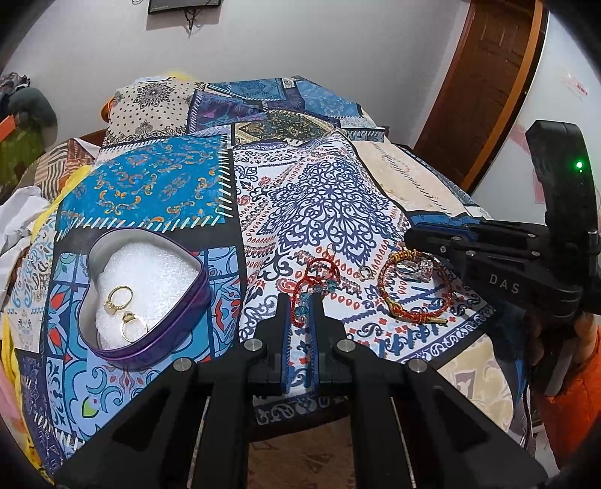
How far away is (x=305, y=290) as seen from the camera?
0.446ft

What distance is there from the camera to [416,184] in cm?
31.0

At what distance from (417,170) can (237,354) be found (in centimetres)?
39.0

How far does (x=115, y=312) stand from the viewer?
0.109 metres

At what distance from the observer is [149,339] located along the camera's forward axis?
101 millimetres

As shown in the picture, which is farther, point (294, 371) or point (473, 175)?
point (473, 175)

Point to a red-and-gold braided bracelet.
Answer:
(413, 293)

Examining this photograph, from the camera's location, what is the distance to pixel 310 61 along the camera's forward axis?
115.7 cm

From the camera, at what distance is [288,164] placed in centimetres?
28.0

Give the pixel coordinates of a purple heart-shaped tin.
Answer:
(180, 331)

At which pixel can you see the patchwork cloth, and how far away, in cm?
[319,196], 19.2 cm

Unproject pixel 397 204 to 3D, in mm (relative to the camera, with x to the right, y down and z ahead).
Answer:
(99, -39, 223)

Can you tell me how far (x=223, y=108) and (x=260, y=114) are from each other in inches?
6.46

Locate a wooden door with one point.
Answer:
(485, 75)

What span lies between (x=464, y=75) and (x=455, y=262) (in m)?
2.170

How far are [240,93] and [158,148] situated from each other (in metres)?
0.440

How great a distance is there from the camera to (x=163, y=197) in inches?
8.40

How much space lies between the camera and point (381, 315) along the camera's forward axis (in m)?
0.128

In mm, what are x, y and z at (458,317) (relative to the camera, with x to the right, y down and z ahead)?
(104, 49, 120)

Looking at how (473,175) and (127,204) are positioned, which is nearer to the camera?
(127,204)

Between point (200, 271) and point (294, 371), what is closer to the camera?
point (294, 371)
